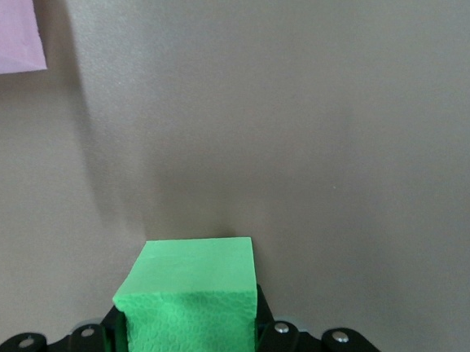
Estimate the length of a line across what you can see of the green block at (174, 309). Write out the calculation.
True span ≈ 5.5 cm
Edge pixels: (123, 312), (256, 306)
Span in the image = √((256 - 123)² + (312 - 306)²) = 133 px
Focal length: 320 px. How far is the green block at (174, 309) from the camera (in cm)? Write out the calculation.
Depth = focal length × true span / span in the image = 320 × 5.5 / 133 = 13.2 cm
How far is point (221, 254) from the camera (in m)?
0.16
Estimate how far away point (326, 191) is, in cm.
18.0
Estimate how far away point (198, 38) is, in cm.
16.0
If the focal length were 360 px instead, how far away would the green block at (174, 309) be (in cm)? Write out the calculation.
Depth = focal length × true span / span in the image = 360 × 5.5 / 133 = 14.9 cm
